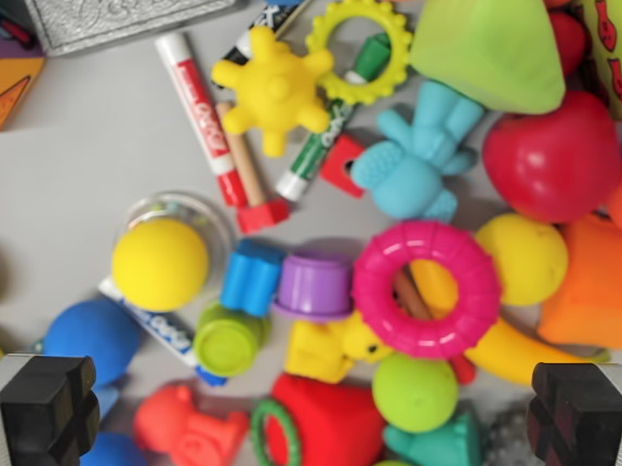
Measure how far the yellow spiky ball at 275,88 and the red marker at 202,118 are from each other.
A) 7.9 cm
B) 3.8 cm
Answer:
A)
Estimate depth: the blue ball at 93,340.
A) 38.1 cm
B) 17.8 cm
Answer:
A)
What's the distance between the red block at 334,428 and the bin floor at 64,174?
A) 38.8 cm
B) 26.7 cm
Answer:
B)
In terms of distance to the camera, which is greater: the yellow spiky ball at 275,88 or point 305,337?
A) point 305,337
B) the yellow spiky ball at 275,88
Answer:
A)
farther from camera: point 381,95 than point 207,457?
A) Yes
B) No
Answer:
B)
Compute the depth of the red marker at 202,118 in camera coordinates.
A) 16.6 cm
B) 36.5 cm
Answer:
B)
